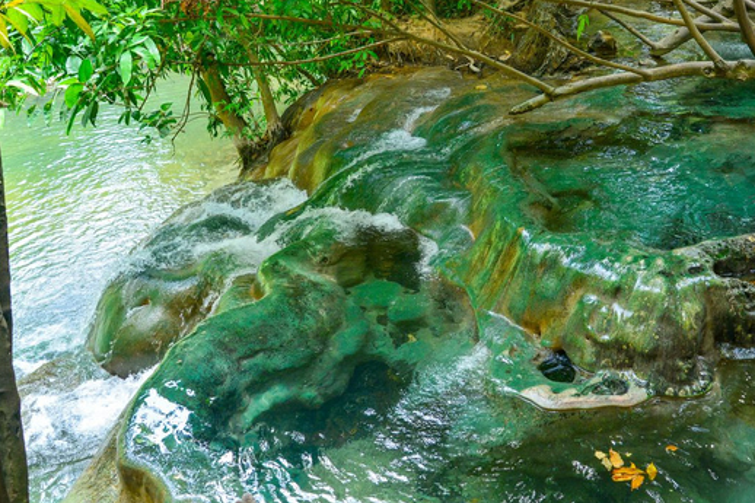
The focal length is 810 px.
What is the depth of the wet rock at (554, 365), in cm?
505.5
